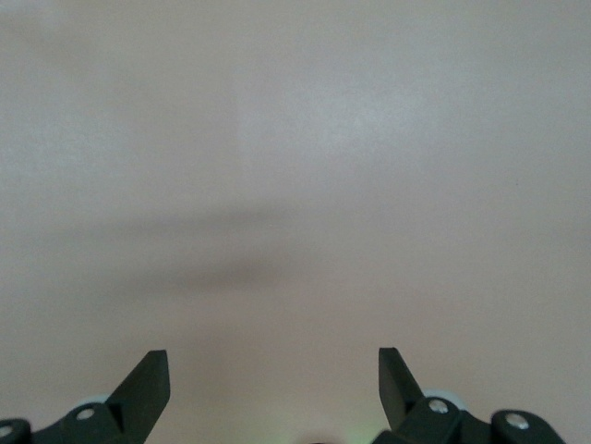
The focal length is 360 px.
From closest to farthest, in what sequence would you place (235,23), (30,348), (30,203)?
(235,23)
(30,203)
(30,348)

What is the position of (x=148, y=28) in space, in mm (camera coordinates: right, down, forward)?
(-240, -312, 567)

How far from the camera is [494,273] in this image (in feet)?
2.106

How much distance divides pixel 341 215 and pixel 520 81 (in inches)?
14.35

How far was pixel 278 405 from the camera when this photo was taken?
696 mm

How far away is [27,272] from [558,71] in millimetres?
979

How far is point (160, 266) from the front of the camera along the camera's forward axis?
2.110ft

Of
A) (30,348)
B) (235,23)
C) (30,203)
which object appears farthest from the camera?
(30,348)

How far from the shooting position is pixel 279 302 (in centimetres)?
65.5

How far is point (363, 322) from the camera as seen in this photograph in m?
0.662

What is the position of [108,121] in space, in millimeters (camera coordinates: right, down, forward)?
(-318, -171, 595)

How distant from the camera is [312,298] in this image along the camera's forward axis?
2.144ft

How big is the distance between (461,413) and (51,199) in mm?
712

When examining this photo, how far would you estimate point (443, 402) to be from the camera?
103 millimetres

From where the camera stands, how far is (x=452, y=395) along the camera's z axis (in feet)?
2.259

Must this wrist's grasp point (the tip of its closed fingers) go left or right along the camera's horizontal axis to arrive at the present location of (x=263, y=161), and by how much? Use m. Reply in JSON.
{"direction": "left", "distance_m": 0.047}

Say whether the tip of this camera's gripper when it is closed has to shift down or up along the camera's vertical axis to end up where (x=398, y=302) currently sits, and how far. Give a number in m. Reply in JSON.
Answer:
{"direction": "down", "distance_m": 0.084}

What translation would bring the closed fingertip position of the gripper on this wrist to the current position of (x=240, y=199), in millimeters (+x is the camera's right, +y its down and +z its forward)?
(-88, -101, 455)

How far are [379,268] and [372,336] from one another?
13.2cm

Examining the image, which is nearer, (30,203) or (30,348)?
(30,203)

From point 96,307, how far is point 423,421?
2.293 ft

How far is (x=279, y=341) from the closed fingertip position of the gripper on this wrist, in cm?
53.2

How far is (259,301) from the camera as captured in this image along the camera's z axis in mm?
655

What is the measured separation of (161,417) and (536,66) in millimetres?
923

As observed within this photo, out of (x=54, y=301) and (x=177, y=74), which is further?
(x=54, y=301)

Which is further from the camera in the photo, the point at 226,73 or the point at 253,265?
the point at 253,265

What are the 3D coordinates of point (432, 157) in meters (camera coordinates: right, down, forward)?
(0.228, -0.111, 0.604)
